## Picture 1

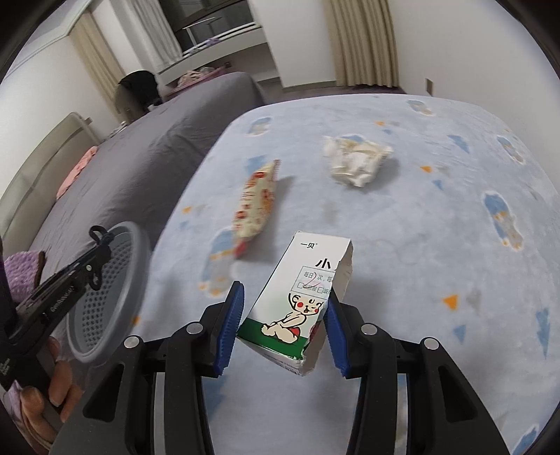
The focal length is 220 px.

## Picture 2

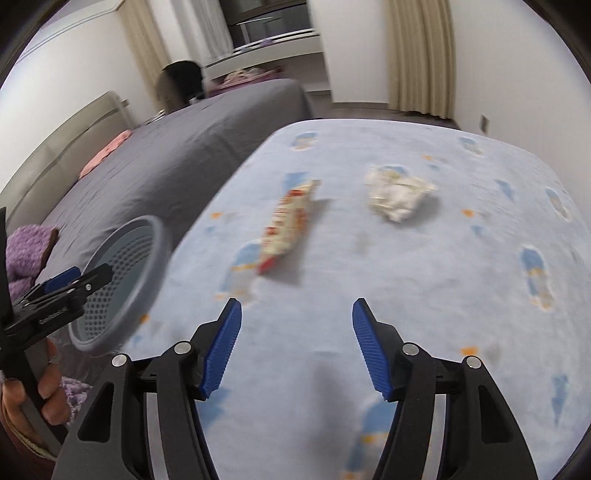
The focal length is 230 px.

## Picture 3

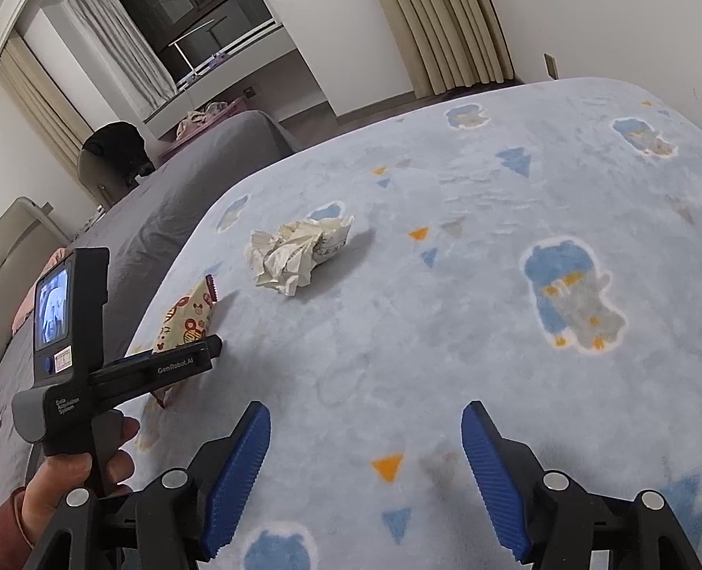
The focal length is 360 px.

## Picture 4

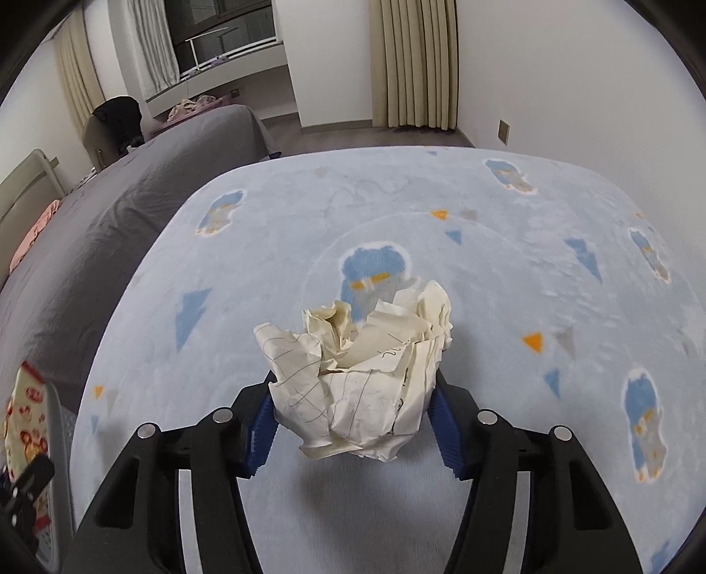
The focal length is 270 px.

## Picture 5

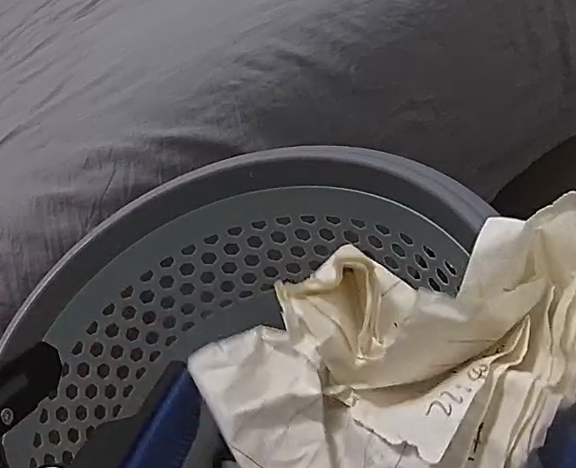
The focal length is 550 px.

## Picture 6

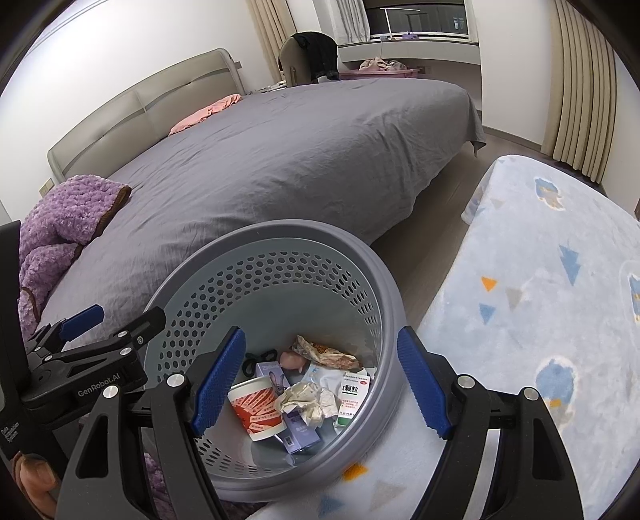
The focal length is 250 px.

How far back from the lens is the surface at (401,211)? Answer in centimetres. 59.9
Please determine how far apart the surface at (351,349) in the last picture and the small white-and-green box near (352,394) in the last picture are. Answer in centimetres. 7.1
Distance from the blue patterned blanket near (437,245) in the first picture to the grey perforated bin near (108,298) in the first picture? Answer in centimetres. 58.7
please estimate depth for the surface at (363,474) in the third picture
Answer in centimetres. 16.0
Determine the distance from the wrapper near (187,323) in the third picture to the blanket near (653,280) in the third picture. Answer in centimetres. 35.3
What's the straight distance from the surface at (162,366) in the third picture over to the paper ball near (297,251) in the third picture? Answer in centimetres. 12.7
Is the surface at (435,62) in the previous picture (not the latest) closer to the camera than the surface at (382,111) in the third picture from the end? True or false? True.
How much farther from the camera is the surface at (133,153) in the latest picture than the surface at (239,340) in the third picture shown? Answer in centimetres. 112.8
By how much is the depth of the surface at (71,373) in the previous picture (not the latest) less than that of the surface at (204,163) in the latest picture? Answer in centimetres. 17.7
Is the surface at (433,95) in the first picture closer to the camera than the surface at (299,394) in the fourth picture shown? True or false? False.
